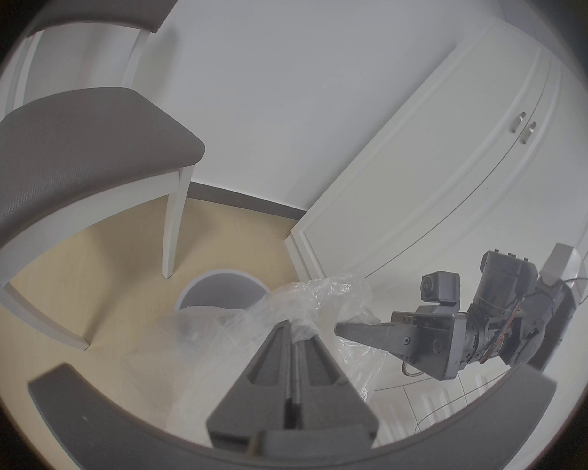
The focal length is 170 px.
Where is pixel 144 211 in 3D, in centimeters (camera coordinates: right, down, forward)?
(-58.3, -9.2, 50.2)

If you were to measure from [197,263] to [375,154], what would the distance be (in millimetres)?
768

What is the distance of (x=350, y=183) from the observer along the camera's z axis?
0.62 metres

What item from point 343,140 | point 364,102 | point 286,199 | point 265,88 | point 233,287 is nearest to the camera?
point 233,287

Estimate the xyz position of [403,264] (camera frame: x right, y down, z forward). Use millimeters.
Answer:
(336, 90, 449)

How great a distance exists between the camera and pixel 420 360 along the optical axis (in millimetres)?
99

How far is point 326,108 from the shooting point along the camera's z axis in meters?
0.61

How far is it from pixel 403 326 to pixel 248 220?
82.8cm

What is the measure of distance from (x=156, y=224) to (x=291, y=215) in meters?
0.78

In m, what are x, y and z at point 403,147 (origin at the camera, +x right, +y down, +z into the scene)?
(0.381, -0.303, 0.468)

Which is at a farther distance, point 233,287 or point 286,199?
point 286,199

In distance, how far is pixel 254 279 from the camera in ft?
1.21

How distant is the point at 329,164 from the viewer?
87.2 centimetres

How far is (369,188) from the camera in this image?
1.845 feet

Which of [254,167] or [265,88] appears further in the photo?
[254,167]

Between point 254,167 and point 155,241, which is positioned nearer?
point 155,241

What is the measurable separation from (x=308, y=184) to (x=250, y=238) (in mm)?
459

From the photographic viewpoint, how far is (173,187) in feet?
0.77

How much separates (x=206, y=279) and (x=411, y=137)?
28.84 inches

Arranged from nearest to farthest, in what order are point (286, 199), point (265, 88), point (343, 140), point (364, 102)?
point (265, 88) < point (364, 102) < point (343, 140) < point (286, 199)

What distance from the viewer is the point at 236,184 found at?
0.77 m

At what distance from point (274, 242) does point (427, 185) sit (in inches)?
27.98

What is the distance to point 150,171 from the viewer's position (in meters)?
0.15
